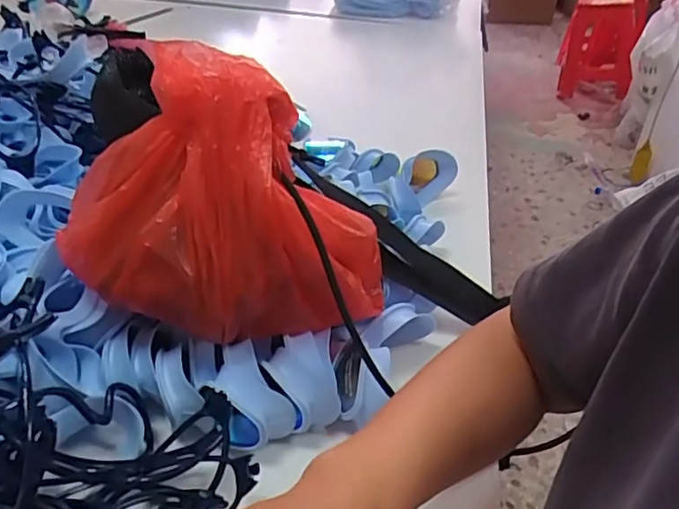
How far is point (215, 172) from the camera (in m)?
0.375
